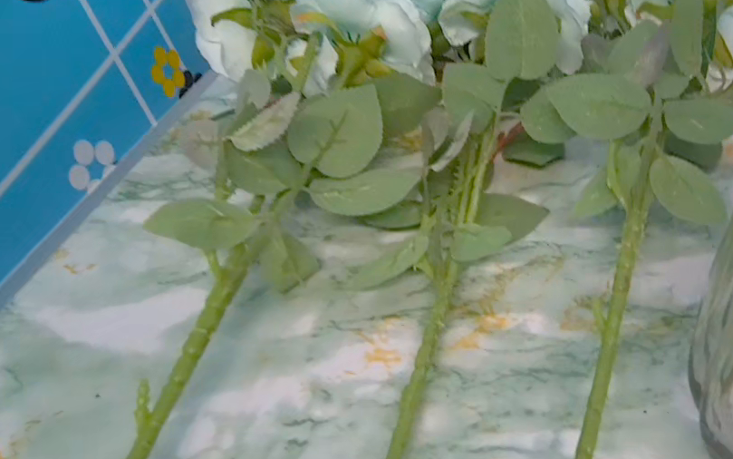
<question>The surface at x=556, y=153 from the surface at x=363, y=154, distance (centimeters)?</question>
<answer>9.0cm</answer>
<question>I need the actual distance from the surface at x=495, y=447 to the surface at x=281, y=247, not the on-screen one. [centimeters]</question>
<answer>11.2cm</answer>
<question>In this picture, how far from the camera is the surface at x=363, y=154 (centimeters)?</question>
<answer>28.1cm</answer>
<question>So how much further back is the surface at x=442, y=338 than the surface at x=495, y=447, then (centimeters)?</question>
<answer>3.7cm</answer>
